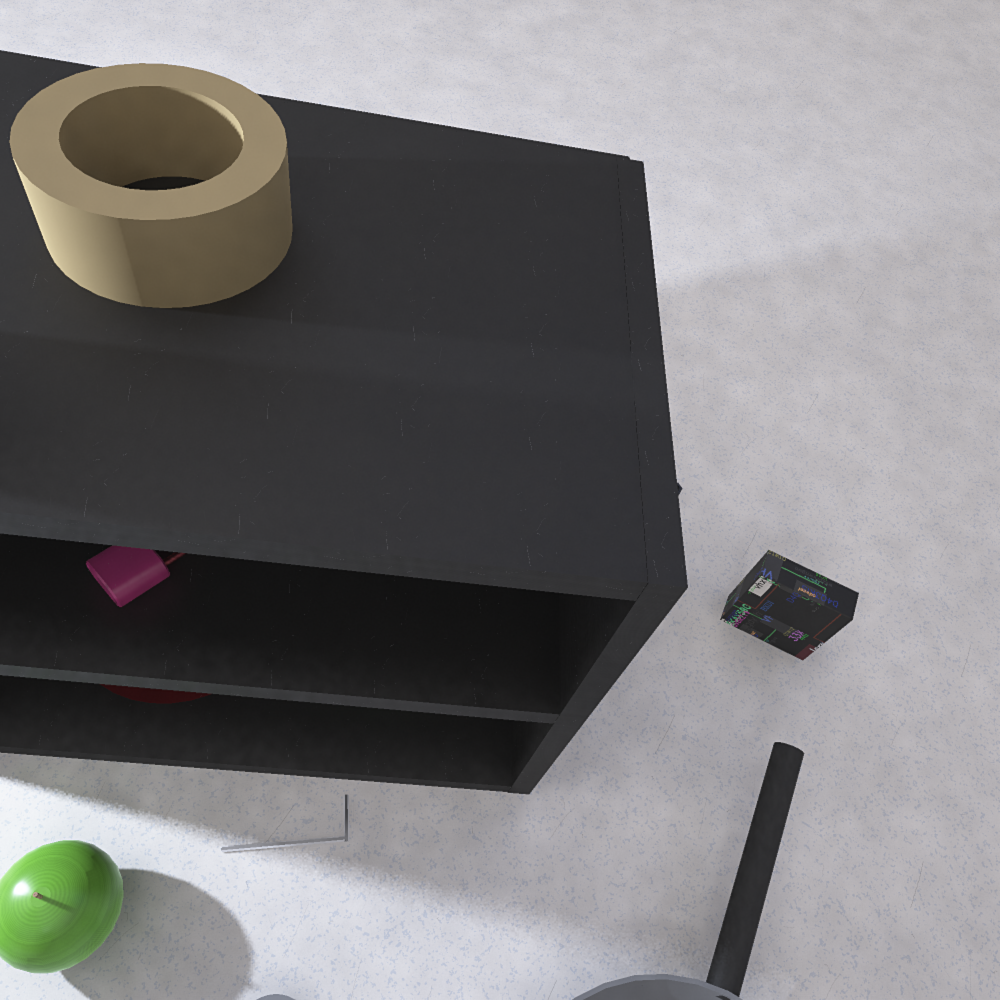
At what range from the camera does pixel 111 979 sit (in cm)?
50.9

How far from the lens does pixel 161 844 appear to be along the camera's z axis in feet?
1.82

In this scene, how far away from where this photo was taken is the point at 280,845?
1.847 feet

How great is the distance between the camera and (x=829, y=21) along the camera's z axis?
1.42 meters

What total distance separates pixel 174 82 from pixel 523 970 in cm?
56.6

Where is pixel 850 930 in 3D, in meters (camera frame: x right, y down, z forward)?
(0.258, 0.316, 0.595)

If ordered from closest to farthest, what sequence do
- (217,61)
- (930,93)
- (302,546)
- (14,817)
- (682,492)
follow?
(302,546), (14,817), (682,492), (217,61), (930,93)

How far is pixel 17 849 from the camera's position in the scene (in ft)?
1.77

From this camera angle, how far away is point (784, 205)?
108.9 cm

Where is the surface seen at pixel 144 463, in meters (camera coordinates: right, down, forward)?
(-0.141, -0.014, 0.320)

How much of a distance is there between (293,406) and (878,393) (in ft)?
2.53

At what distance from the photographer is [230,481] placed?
0.32m

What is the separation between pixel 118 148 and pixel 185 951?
0.48m

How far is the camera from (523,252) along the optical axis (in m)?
0.43

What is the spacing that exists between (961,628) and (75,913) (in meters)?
0.75

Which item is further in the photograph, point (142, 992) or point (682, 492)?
point (682, 492)

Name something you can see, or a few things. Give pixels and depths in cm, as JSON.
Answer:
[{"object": "hex key", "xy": [298, 842], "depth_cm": 56.5}]

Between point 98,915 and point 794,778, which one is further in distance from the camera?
point 794,778
